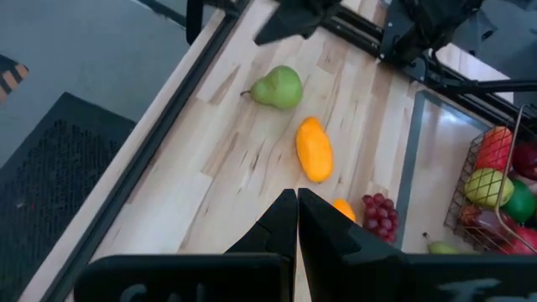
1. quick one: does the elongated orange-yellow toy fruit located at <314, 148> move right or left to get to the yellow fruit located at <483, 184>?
right
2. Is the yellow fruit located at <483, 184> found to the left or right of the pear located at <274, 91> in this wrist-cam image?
right
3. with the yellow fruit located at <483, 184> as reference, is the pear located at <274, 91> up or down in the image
up
